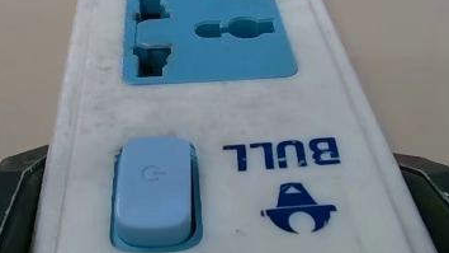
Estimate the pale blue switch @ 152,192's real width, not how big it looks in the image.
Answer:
11 mm
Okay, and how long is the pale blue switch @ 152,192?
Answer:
16 mm
